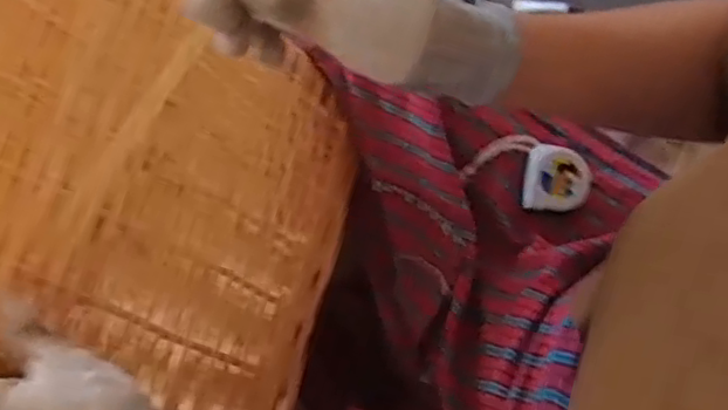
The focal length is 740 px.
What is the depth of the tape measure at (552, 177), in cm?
60.7
